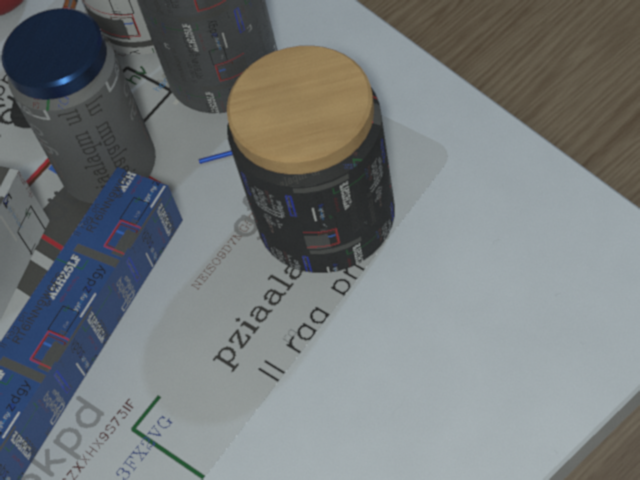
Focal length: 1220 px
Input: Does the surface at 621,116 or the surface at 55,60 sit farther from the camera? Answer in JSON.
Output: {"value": "surface at 621,116"}
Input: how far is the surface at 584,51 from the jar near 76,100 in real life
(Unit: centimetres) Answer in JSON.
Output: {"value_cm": 133.1}
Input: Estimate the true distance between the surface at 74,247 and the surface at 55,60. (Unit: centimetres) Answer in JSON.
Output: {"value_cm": 11.4}
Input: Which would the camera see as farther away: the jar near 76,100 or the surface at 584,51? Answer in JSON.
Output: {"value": "surface at 584,51"}
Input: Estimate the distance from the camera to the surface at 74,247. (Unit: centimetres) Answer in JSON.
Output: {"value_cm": 74.5}
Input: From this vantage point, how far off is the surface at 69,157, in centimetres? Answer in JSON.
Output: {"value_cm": 76.1}
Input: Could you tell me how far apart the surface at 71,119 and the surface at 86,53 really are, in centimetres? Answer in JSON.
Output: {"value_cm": 4.2}
